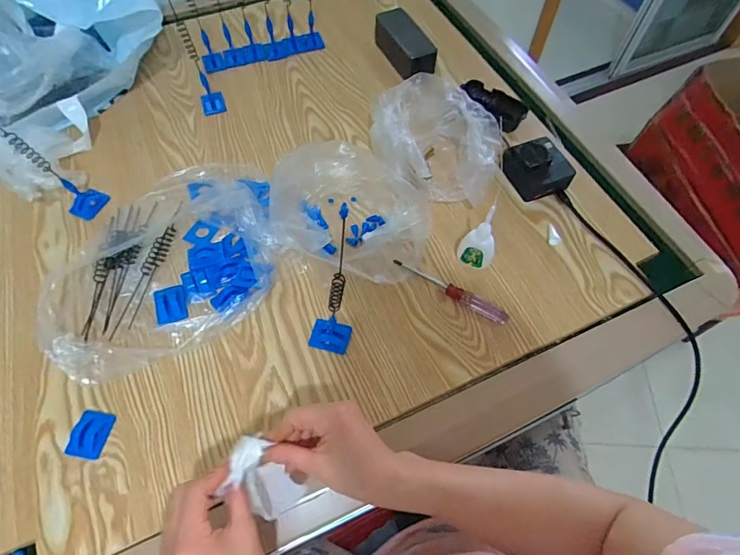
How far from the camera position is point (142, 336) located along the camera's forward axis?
502mm

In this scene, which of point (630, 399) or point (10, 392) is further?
point (630, 399)

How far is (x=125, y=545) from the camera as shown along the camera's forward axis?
404 millimetres

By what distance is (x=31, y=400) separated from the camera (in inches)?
18.43

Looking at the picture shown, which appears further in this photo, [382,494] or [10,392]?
[10,392]

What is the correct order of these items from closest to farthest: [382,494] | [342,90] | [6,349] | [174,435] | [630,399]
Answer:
[382,494]
[174,435]
[6,349]
[342,90]
[630,399]

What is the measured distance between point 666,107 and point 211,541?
104.1 centimetres

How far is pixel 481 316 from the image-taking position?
0.511 metres

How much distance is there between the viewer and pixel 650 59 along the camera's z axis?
5.635ft

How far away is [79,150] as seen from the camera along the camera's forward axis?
63.4 cm

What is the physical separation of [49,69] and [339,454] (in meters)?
0.646

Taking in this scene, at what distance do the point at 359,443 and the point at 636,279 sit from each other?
0.403 meters

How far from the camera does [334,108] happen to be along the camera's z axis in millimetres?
690

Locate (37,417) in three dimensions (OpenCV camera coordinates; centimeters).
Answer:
(-34.9, 14.7, 45.9)

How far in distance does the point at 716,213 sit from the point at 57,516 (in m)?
1.044

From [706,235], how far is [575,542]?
2.319 ft

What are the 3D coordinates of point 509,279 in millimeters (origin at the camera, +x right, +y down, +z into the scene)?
(174, 2, 540)

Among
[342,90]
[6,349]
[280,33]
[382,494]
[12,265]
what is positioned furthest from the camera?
[280,33]

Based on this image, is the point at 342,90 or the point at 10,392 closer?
the point at 10,392

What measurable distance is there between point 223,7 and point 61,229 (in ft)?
1.369

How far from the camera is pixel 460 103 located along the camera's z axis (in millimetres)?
570

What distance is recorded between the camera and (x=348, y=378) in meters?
0.481

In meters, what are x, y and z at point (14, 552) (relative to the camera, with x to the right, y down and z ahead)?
(-0.329, 0.255, 0.405)
